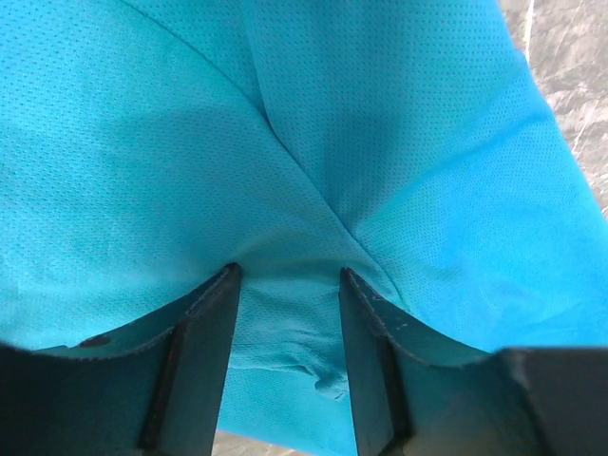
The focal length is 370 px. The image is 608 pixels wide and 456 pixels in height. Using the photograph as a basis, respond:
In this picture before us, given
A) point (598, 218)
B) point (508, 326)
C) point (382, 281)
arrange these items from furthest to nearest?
point (508, 326) > point (598, 218) > point (382, 281)

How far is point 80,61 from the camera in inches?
4.02

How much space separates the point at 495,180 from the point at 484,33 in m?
0.065

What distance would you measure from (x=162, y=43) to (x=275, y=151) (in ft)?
0.151

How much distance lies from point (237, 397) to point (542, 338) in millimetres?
190

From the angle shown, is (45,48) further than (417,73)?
No

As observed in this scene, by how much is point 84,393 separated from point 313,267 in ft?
0.364

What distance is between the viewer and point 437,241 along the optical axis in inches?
6.64

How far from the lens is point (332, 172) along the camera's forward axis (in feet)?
0.452

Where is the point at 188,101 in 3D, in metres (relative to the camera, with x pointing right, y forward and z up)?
(-0.035, 0.114, 0.040)

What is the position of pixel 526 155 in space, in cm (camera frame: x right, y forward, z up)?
(9.7, 16.0, 3.3)

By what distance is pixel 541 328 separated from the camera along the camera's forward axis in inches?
9.00

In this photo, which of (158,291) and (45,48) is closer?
(45,48)

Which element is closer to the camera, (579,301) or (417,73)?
(417,73)

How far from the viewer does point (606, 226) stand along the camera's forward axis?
0.194 m

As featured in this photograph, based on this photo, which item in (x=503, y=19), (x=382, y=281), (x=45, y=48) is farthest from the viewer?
(x=382, y=281)

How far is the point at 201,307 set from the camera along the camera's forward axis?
100 mm

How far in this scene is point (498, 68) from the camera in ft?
0.424

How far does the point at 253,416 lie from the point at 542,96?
19.9 centimetres

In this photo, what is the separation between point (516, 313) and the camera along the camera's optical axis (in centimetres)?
21.6

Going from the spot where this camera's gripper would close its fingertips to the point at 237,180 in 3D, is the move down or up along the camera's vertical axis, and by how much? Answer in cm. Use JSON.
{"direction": "up", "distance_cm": 3.5}

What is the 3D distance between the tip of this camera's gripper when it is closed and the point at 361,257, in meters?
0.032

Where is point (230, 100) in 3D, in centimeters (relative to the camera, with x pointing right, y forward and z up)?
(-2.3, 11.7, 4.1)

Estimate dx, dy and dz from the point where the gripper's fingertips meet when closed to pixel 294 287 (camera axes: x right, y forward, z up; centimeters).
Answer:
(0.2, 1.1, -0.7)

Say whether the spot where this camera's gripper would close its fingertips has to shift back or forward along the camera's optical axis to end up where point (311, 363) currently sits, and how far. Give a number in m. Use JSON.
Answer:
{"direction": "forward", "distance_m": 0.034}

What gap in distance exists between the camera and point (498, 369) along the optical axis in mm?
35
